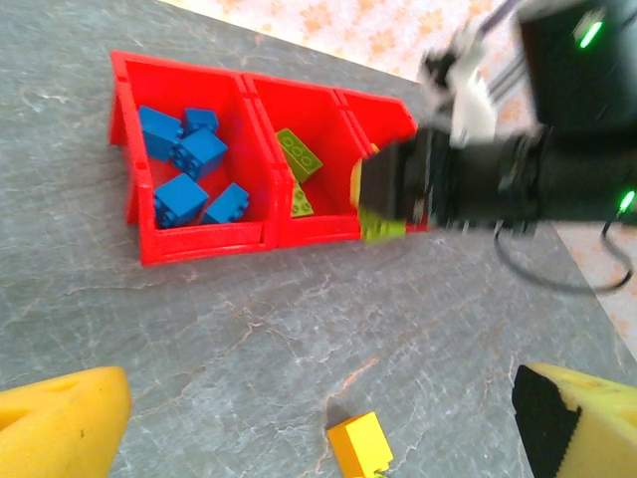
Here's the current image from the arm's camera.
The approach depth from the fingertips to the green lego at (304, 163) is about 37.5 centimeters.
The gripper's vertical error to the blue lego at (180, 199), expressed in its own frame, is 4.4 centimeters down.
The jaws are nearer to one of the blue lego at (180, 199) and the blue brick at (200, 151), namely the blue lego.
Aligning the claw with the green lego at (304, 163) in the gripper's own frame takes 1.8 centimeters to the left and 4.6 centimeters down.
